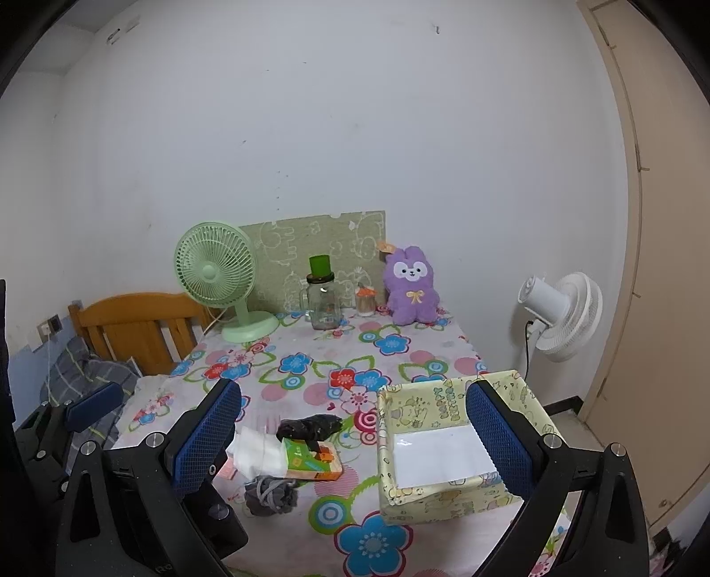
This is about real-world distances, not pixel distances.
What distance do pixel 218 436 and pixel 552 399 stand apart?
57.54 inches

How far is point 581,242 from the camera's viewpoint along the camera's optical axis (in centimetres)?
73.6

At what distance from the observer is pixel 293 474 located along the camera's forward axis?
0.278 m

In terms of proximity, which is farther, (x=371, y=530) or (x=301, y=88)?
(x=301, y=88)

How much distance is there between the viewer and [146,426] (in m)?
0.374

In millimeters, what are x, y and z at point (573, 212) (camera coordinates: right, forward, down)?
(787, 698, -328)

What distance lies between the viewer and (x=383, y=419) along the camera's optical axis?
0.278 metres

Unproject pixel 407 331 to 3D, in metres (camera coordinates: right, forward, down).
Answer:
(0.134, 0.662, 0.066)

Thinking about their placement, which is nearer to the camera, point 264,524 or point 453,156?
point 264,524

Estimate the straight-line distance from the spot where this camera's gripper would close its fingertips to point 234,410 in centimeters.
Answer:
5.8

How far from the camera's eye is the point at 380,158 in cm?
67.7

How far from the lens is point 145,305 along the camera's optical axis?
2.624 feet

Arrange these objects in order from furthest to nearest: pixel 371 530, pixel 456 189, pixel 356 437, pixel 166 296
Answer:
pixel 166 296 → pixel 456 189 → pixel 356 437 → pixel 371 530

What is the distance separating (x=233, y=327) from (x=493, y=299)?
0.815 meters

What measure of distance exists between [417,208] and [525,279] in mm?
451

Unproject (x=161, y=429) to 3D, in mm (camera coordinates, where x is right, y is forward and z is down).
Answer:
(-355, 375, 231)

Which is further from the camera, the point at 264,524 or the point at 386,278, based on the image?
the point at 386,278

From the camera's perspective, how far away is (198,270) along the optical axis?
0.554 m

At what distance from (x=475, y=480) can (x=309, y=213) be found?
72.6 cm

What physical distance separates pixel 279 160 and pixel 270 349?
1.693 ft

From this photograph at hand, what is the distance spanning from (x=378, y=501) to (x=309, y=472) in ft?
0.303

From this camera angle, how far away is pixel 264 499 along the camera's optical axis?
242 mm

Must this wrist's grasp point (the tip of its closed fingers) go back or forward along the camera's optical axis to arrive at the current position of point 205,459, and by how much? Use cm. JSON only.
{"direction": "back", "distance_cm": 5.4}

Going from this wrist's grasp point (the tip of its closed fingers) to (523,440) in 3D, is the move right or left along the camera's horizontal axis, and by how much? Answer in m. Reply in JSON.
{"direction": "right", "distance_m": 0.054}

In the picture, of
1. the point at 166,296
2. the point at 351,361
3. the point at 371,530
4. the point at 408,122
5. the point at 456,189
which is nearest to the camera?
the point at 371,530

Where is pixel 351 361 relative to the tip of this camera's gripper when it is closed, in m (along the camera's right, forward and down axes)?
(-0.004, 0.436, 0.082)

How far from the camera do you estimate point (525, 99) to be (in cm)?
56.2
